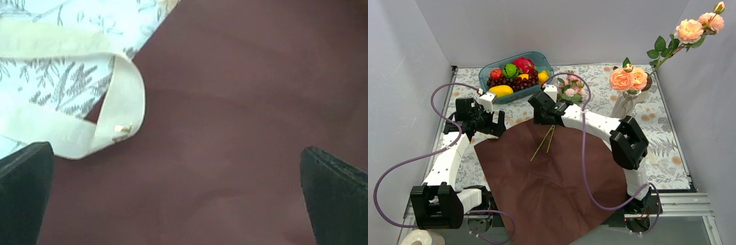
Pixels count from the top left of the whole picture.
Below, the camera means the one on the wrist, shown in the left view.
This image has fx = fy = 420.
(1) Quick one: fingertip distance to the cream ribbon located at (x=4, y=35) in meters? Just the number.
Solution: 0.164
